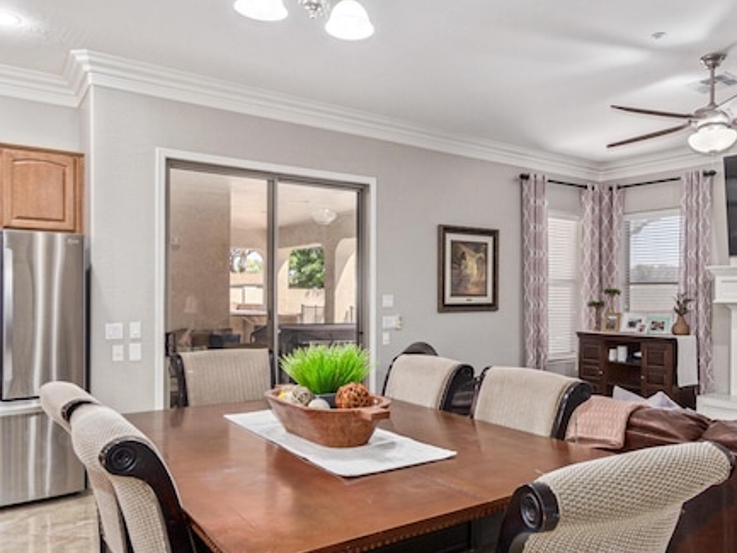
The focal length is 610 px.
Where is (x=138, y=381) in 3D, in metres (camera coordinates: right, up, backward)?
(-1.50, -0.70, -4.20)

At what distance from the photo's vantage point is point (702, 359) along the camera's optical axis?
549 centimetres

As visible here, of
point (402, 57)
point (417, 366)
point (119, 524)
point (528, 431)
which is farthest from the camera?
point (402, 57)

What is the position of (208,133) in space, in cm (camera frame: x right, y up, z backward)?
(-112, 101, -448)

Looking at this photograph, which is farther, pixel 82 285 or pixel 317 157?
pixel 317 157

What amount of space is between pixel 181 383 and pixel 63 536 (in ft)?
3.88

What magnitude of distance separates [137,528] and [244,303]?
10.8 feet

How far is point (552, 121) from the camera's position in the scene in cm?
514

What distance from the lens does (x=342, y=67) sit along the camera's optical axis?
406 centimetres

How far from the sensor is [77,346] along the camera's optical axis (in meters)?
4.01

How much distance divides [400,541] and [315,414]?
0.58 m

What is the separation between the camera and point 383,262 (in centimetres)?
522

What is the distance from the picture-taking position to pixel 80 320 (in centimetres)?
402

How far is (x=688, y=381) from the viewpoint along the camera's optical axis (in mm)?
5461

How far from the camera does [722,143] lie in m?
3.27

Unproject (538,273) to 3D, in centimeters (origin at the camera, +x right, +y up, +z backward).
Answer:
(175, 3, -607)

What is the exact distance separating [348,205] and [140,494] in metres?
4.01

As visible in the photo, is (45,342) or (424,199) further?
(424,199)

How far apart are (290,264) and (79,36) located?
6.56 feet

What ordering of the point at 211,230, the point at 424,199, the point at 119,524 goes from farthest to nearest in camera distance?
the point at 424,199 > the point at 211,230 > the point at 119,524

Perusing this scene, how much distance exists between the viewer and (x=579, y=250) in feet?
21.9

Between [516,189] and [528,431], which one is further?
[516,189]

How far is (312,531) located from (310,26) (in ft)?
9.68
